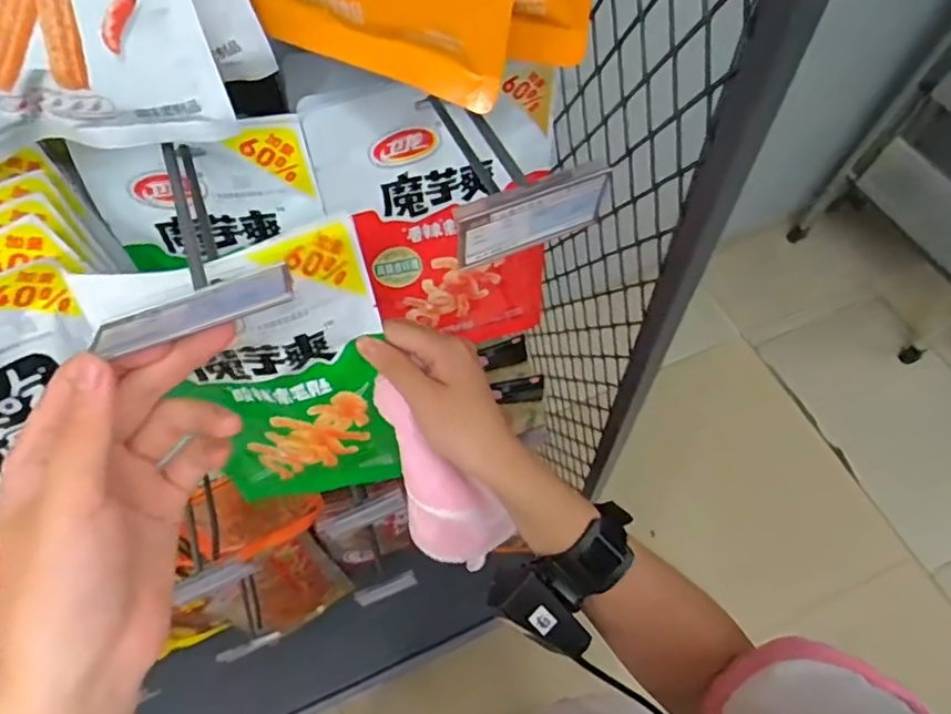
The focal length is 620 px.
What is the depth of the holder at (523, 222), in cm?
31.7
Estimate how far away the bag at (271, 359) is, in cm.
40.8
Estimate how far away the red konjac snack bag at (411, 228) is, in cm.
48.2
